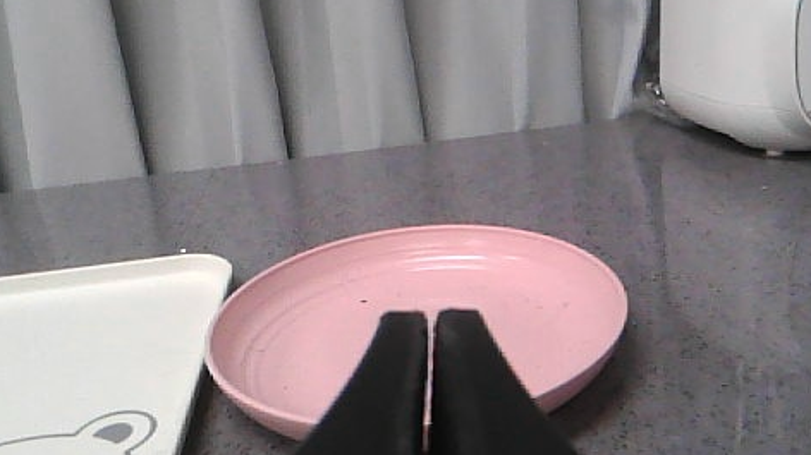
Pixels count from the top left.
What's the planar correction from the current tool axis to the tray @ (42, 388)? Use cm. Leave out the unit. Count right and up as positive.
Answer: [-19, -18]
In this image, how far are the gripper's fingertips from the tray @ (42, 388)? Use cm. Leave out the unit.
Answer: 36
